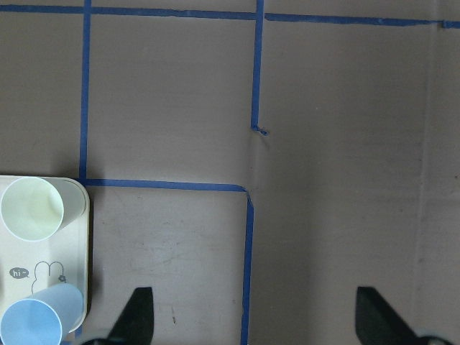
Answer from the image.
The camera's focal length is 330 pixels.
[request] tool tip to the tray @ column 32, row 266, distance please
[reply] Around 17.6 inches
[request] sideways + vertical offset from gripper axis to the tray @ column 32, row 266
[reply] 11.9 inches to the left; 4.4 inches down
